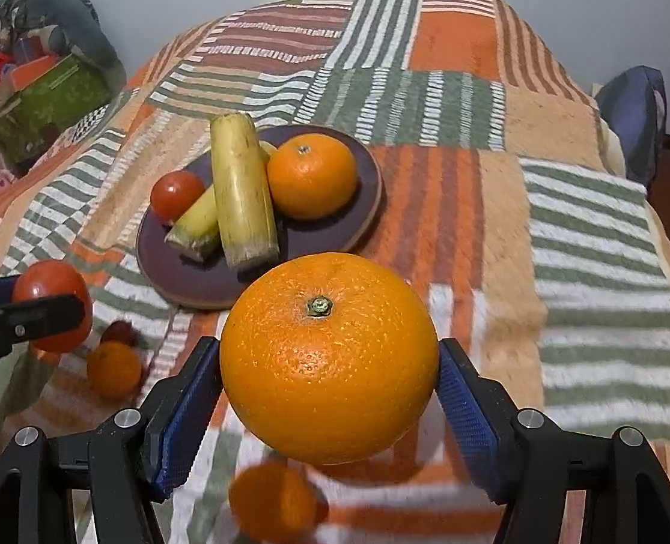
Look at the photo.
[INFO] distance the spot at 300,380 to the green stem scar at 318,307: 1.9 centimeters
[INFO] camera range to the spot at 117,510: 4.7 centimeters
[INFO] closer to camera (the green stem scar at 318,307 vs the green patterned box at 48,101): the green stem scar
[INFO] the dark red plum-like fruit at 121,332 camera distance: 20.5 centimeters
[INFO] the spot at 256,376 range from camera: 9.0 centimeters
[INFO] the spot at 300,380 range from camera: 8.6 centimeters
